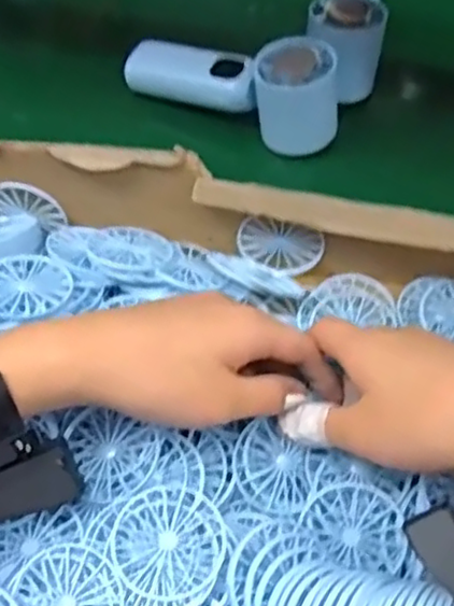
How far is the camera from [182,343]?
0.299 m

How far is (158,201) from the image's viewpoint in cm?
41.4

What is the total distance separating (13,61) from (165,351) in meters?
0.509

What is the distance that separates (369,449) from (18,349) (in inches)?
6.01

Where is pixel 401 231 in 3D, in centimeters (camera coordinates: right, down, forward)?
(9.6, -3.7, 39.5)

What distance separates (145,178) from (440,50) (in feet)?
1.908

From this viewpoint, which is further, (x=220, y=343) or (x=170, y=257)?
(x=170, y=257)

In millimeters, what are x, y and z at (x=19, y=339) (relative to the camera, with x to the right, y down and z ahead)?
(-87, 16, 294)

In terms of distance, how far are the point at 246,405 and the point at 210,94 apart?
0.278 meters

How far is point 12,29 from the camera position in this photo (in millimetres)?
681

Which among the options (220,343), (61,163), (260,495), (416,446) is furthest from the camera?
(61,163)

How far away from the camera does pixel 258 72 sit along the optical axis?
495 mm

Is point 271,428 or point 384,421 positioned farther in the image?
point 271,428

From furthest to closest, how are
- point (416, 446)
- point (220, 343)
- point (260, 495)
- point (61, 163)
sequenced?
point (61, 163) > point (260, 495) > point (220, 343) > point (416, 446)

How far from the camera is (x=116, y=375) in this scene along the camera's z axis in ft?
0.935

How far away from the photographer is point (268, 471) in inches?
13.54

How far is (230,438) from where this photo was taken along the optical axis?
35.2 cm

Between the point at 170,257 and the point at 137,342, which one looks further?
the point at 170,257

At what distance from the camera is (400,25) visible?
0.858 m

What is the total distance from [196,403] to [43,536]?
0.324 feet

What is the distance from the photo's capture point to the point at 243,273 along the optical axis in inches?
16.19

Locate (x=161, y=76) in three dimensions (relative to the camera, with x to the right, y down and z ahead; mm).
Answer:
(-47, -159, 528)

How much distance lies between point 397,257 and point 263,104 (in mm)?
150
